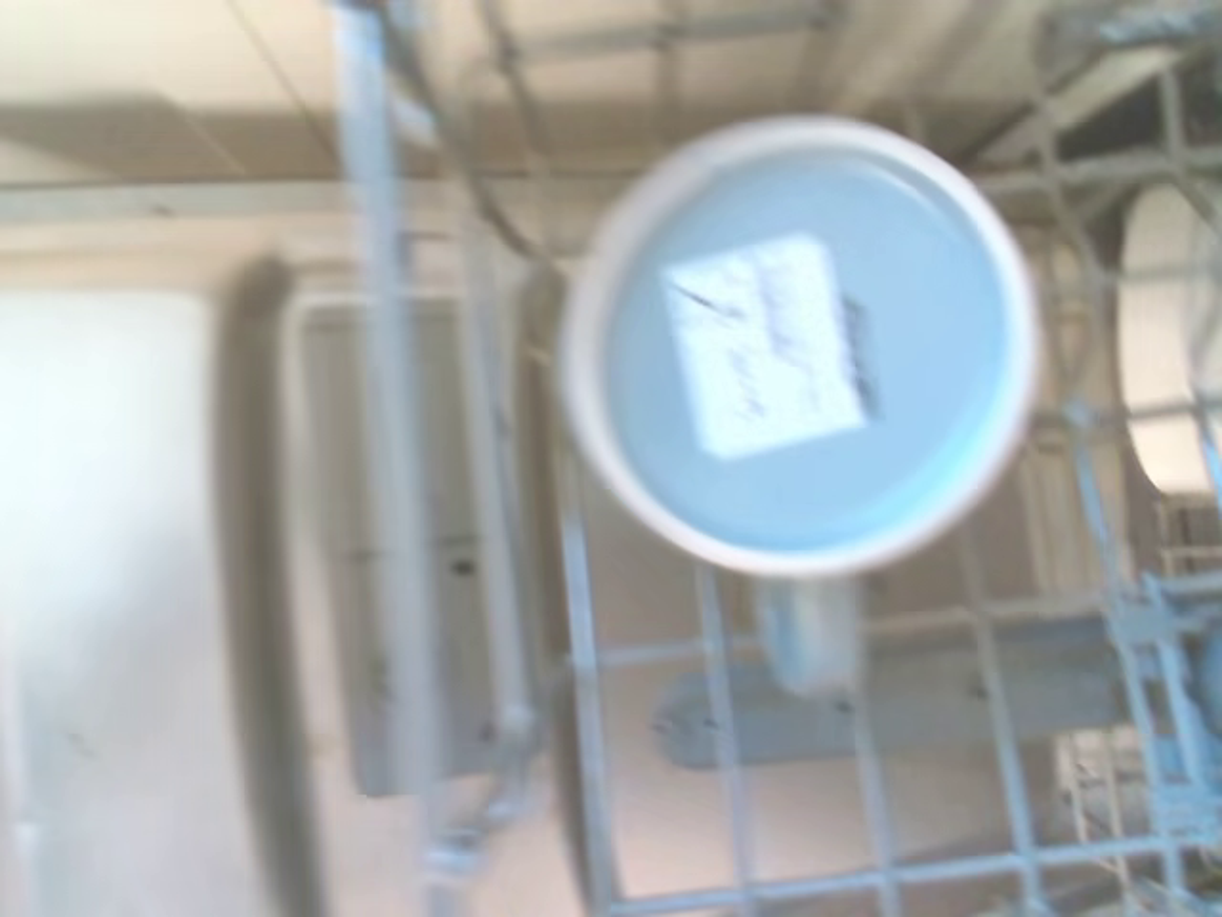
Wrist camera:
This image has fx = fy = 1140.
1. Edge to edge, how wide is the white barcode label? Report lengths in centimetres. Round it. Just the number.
3
